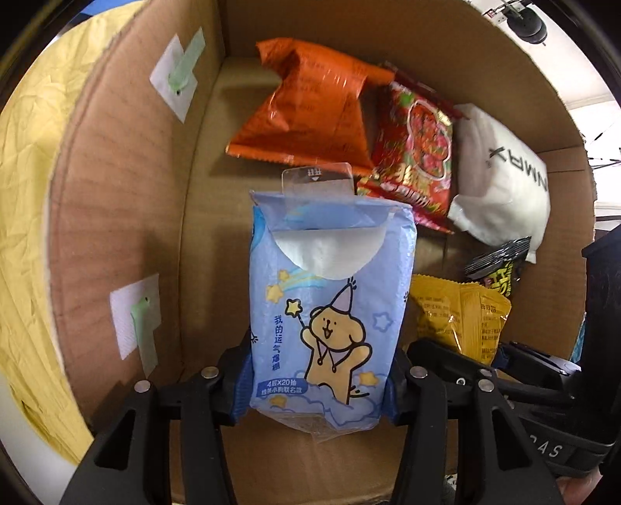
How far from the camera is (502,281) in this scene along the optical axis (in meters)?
0.149

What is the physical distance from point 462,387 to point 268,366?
0.075 m

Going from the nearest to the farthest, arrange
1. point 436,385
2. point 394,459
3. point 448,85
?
point 436,385 < point 394,459 < point 448,85

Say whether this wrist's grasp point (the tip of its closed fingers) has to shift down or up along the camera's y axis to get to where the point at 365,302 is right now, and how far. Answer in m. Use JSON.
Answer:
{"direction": "up", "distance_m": 0.022}

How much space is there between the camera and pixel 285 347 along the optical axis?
0.083m

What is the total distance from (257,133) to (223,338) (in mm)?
127

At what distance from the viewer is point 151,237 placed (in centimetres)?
9.4

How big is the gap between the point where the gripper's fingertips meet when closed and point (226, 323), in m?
0.058

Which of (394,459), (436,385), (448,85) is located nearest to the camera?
(436,385)

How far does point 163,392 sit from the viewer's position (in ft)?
0.216

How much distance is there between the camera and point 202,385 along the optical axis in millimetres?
68

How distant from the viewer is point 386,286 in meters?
0.078

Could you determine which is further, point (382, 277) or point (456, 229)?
point (456, 229)

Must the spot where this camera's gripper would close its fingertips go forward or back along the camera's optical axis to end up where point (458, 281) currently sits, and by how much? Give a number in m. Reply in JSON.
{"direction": "forward", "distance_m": 0.051}

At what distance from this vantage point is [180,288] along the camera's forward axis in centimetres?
13.7

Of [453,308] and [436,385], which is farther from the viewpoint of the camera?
[453,308]

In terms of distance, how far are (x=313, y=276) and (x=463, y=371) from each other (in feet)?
0.293

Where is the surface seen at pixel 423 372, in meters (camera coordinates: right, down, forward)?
(0.041, 0.040, 0.075)

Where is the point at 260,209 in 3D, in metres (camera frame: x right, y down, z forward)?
(-0.020, -0.021, 0.086)

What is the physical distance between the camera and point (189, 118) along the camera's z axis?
103mm

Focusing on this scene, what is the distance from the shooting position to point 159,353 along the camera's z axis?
0.105 meters

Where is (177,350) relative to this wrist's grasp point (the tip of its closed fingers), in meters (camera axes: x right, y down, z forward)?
(-0.089, 0.022, 0.001)

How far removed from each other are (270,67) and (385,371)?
15.0cm

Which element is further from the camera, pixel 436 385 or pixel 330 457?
pixel 330 457

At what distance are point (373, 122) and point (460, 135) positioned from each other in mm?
73

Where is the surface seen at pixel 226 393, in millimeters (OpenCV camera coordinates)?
(-29, 44, 68)

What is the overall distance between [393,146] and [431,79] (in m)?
0.074
